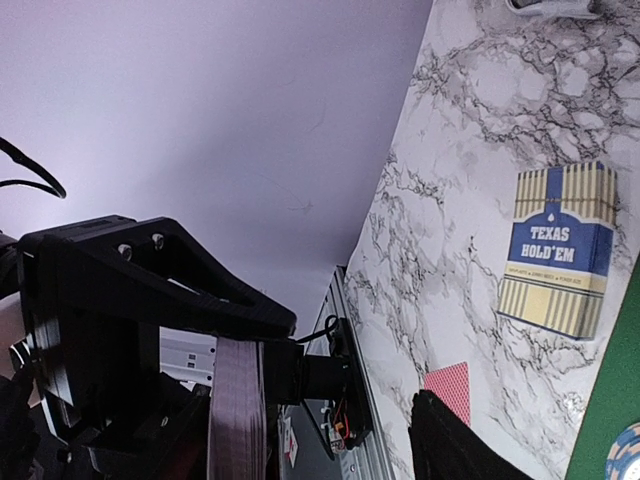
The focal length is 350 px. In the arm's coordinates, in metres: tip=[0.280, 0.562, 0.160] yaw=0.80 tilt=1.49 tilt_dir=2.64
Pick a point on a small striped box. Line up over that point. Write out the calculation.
Small striped box: at (554, 284)
Where the gripper would land: (589, 398)
Error right in the picture: about 0.019 m (measured parallel to the ground, though from here the point appears left of the landing spot)
Error up in the picture: about 0.058 m
Picture right, in the arm's axes = (cos(yaw), sin(yaw)) = (cos(0.80), sin(0.80)) = (0.697, 0.717)
Picture up, in the arm's axes = (-sin(yaw), cos(yaw)) = (-0.717, 0.697)
Move = error right * picture right + error up * picture up = 0.019 * (0.697, 0.717) + 0.058 * (-0.717, 0.697) = (-0.028, 0.054) m
Goal = tip + move = (0.280, 0.562) + (-0.028, 0.054) = (0.252, 0.616) m
Distance to move = sqrt((-0.028)^2 + 0.054^2) = 0.061 m
Lined up to begin with (within 0.02 m)? 0.061 >= 0.02, so no
